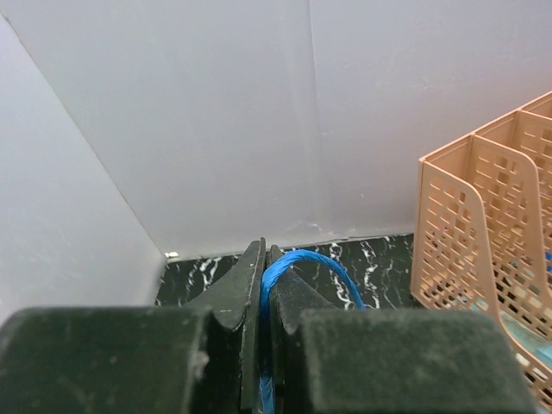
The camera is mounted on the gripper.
How far does the surface at column 304, row 170 lie from the point of view of this shot (centimetres)? -> It's about 62.2 cm away.
Range to the surface at column 354, row 97 (centimetres)? -> 53.4 cm.
How much is the distance from the surface at column 304, row 170 to the surface at column 132, row 175 (centimetres)? -> It comes to 33.0 cm.
